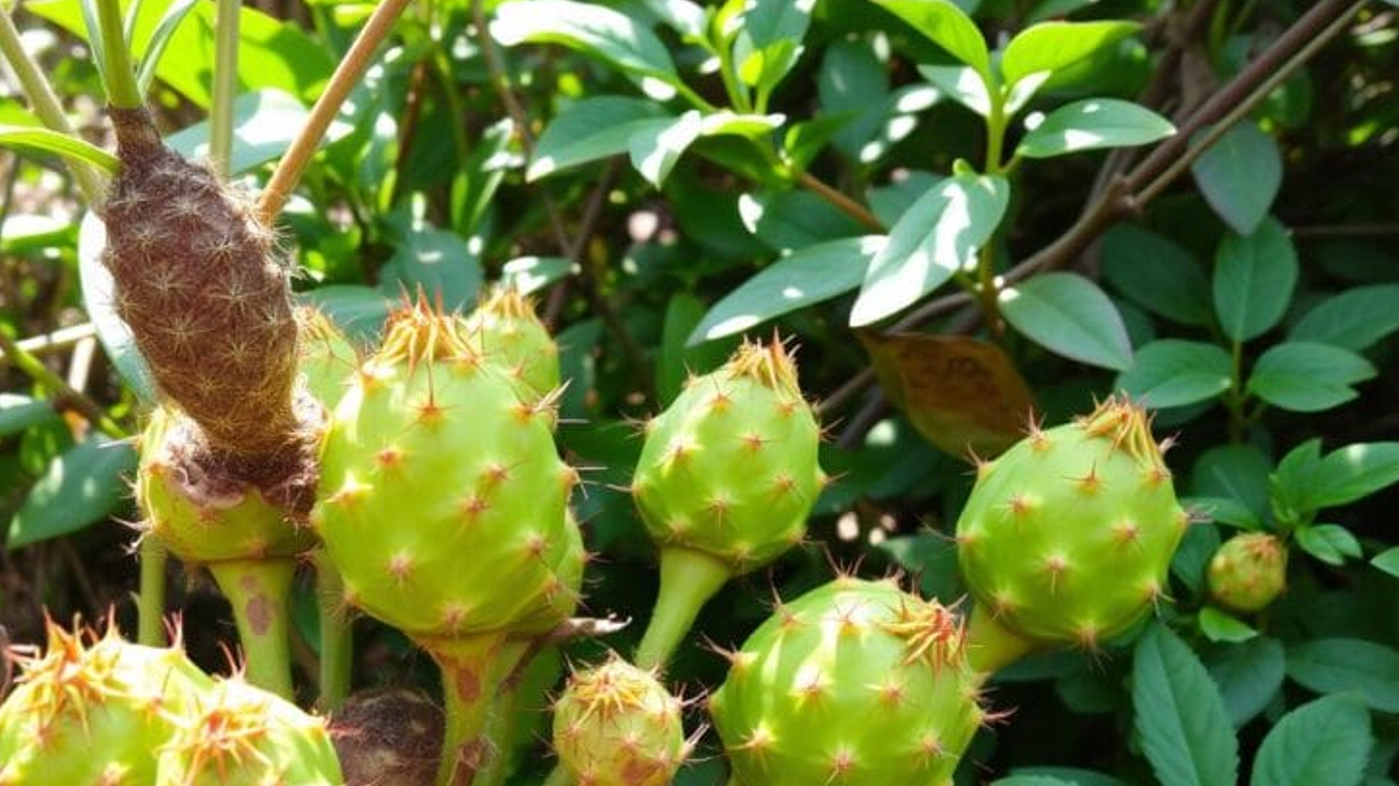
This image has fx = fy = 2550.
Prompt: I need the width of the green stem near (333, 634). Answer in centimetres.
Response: 0.7

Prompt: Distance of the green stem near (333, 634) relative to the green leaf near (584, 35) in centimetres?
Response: 15.5

